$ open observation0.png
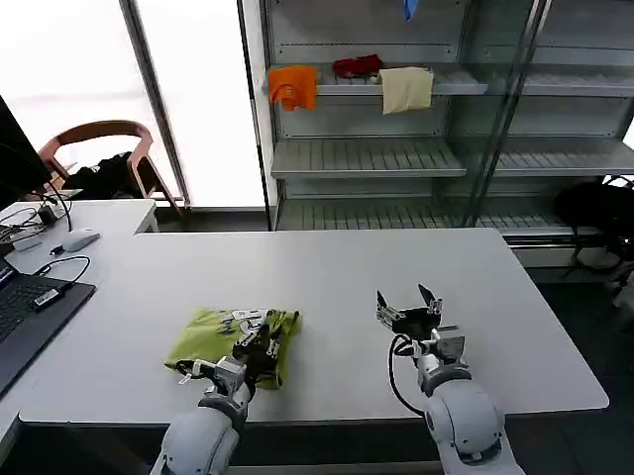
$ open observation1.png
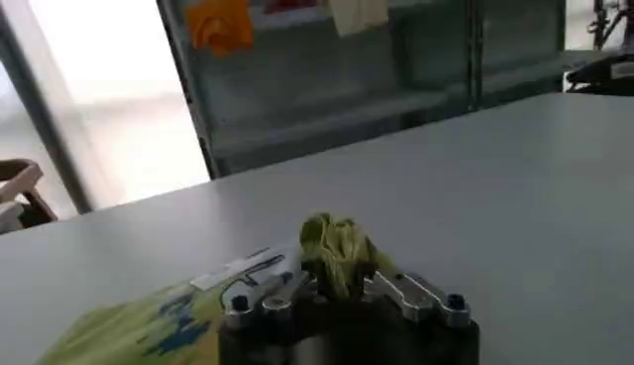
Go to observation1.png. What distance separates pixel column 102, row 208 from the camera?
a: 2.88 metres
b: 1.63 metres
b
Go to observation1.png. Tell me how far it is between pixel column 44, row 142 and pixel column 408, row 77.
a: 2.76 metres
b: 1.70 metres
b
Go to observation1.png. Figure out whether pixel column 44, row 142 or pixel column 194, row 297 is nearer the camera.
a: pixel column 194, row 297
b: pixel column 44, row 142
a
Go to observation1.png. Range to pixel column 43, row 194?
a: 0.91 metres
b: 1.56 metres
b
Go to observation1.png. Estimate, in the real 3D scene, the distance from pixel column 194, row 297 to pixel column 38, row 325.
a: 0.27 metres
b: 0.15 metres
b
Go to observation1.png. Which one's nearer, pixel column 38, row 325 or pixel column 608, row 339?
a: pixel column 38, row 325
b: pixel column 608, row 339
b
